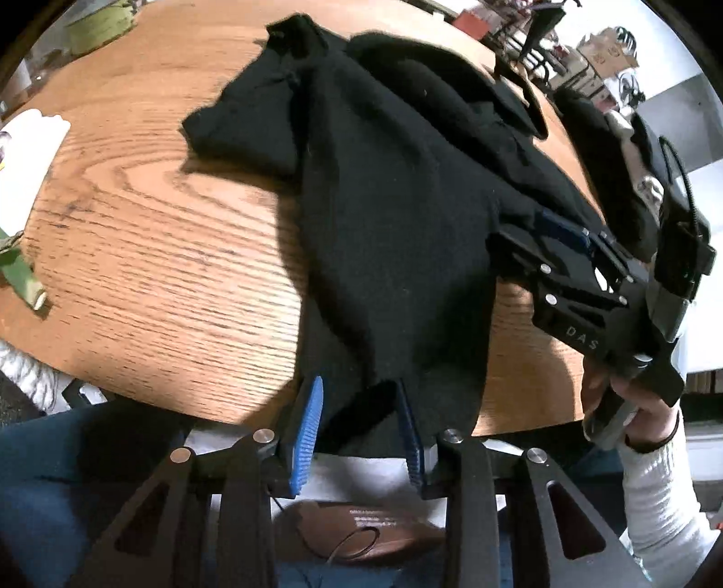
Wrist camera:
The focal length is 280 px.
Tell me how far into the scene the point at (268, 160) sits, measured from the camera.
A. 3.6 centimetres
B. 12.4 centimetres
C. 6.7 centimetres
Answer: B. 12.4 centimetres
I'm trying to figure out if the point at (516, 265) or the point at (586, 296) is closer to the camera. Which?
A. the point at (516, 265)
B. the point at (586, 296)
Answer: B. the point at (586, 296)
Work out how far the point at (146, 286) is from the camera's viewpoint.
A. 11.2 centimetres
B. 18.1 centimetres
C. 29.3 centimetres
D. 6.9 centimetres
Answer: A. 11.2 centimetres
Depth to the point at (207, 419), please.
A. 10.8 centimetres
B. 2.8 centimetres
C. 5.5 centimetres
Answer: A. 10.8 centimetres
